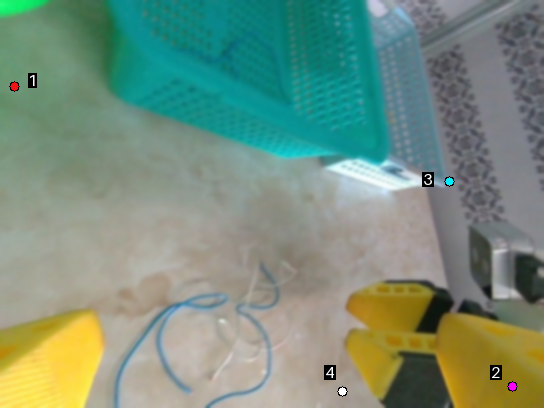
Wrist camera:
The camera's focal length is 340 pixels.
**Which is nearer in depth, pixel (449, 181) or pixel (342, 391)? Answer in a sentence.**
That would be pixel (342, 391).

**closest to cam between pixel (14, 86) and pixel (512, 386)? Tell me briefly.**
Closer: pixel (512, 386)

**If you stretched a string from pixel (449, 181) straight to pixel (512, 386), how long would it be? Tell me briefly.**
Looks like 73.6 cm.

